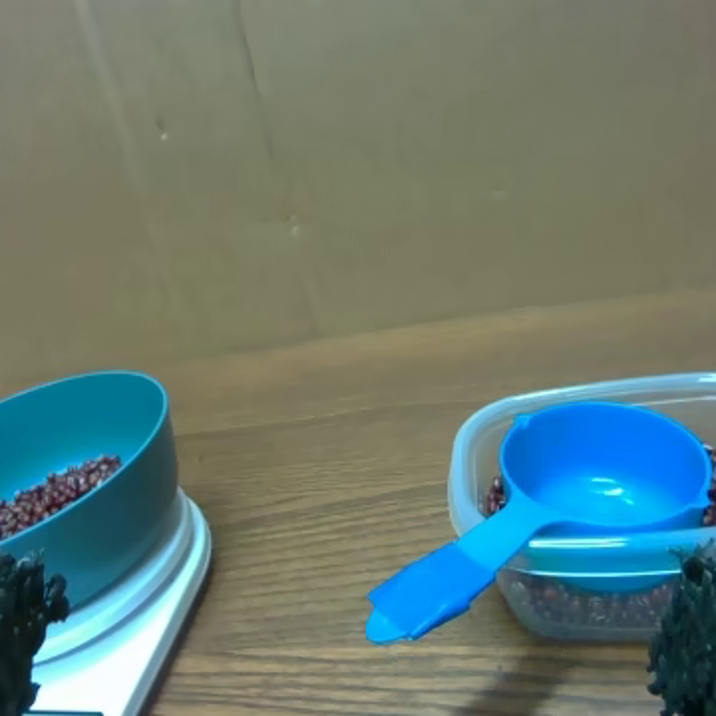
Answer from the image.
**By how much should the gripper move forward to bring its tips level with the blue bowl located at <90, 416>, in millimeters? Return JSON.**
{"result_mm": 289}

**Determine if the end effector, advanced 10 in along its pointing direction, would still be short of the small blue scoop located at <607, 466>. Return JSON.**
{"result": false}

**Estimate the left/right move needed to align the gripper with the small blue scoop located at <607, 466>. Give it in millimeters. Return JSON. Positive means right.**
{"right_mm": 118}

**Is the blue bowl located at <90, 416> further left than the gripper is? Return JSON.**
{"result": true}

